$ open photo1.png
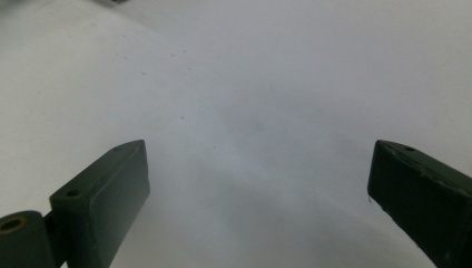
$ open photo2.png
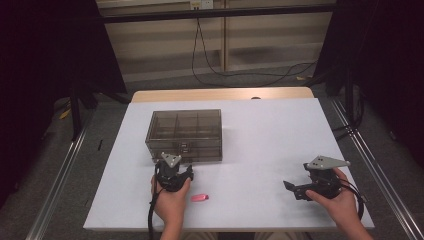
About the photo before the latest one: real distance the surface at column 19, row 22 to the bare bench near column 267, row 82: 23.8cm
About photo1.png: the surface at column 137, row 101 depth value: 16.8cm
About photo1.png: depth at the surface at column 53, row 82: 18.1cm
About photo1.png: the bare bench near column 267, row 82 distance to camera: 17.2cm
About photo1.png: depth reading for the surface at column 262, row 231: 12.2cm
